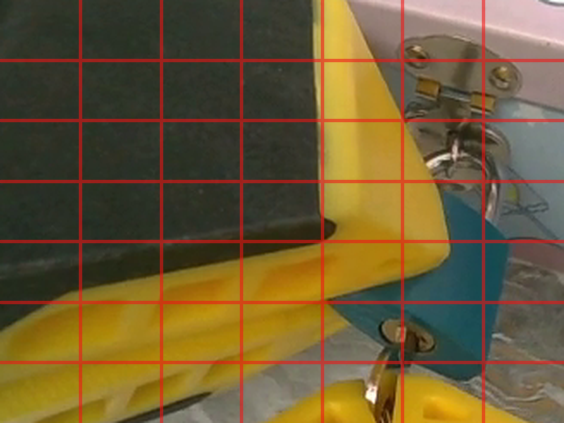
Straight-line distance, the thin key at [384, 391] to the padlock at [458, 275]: 2 cm.
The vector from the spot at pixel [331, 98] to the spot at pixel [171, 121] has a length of 2 cm.
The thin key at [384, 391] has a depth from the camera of 9 cm.
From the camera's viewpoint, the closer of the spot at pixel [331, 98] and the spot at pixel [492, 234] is the spot at pixel [331, 98].
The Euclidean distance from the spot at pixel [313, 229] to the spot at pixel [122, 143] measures 2 cm.
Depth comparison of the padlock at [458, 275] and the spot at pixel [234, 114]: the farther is the padlock at [458, 275].
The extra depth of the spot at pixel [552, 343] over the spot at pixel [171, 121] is 8 cm.
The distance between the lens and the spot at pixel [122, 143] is 6 cm.
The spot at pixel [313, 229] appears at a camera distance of 7 cm.
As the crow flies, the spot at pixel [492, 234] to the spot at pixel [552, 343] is 6 cm.
